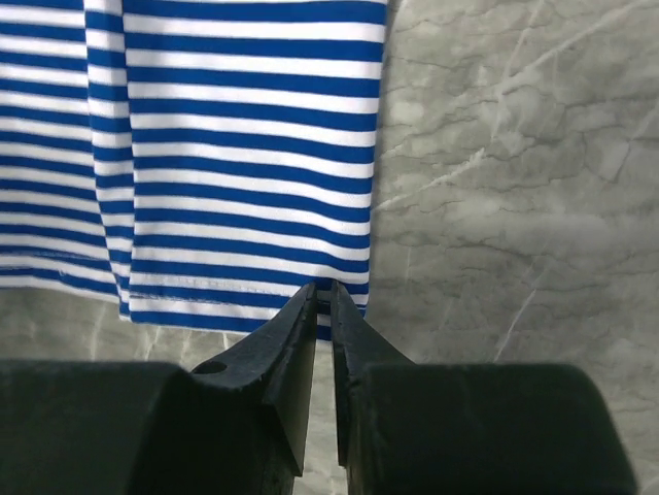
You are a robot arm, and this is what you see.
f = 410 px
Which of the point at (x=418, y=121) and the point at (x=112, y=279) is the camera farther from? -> point at (x=112, y=279)
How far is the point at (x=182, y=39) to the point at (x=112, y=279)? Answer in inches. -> 4.1
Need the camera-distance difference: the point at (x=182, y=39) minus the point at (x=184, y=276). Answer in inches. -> -1.3
